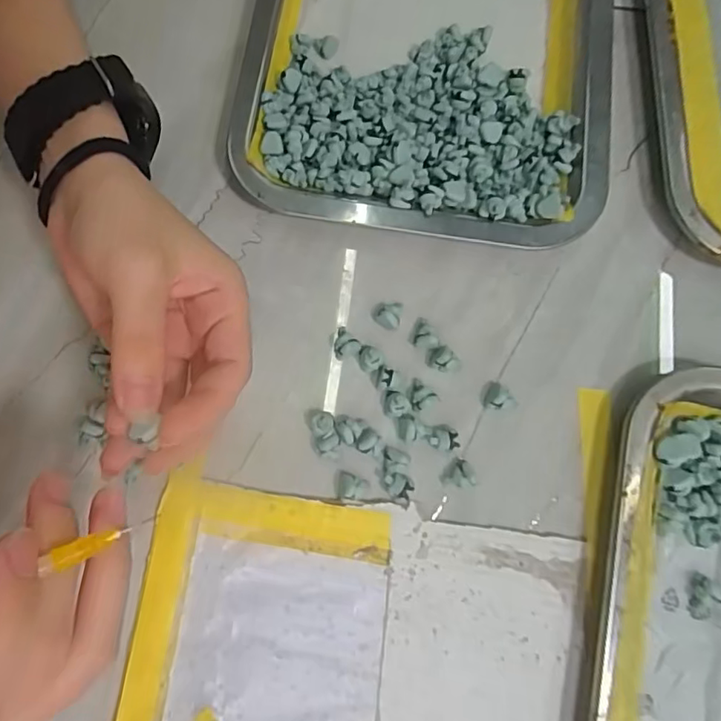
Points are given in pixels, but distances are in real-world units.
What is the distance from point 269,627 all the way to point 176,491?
71 millimetres

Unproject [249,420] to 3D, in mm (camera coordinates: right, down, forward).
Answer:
(-55, 27, 277)

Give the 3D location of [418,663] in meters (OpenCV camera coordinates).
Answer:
(0.022, 0.128, 0.273)

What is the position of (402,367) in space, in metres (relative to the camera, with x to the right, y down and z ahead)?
(0.019, 0.001, 0.291)

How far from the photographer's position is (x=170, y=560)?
262 mm

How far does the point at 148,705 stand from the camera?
253 millimetres

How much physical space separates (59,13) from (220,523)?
10.34 inches

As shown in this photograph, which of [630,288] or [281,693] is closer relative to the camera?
[281,693]

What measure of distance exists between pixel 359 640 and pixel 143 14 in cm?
36.3

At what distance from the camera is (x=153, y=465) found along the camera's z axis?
0.652ft

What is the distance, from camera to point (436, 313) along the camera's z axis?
29.9cm

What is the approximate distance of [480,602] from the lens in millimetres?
278

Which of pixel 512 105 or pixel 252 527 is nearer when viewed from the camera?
pixel 252 527

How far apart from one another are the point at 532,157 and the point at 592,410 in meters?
0.133

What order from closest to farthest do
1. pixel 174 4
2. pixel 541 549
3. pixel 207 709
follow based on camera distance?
pixel 207 709, pixel 541 549, pixel 174 4

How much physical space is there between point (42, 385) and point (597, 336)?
280 millimetres

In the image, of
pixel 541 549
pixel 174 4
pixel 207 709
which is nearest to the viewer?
pixel 207 709

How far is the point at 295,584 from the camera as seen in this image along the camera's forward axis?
267mm

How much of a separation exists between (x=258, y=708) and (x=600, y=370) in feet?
0.730

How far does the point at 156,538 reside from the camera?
0.862ft

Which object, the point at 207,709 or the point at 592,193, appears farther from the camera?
the point at 592,193

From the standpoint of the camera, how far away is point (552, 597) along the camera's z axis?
28.4cm

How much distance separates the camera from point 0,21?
239mm
